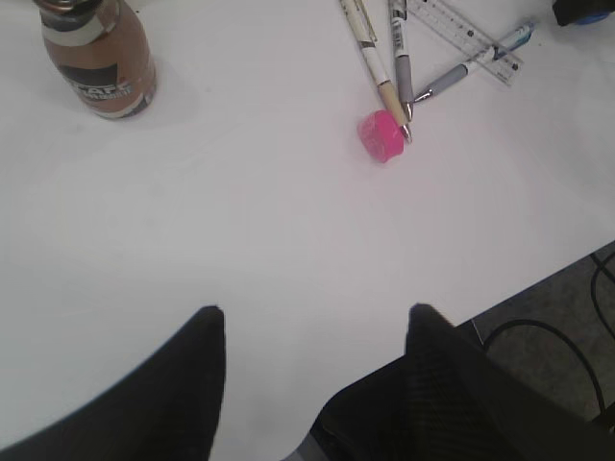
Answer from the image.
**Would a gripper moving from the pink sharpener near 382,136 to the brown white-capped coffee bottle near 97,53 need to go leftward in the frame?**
yes

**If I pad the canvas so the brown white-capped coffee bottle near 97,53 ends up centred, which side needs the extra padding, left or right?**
left

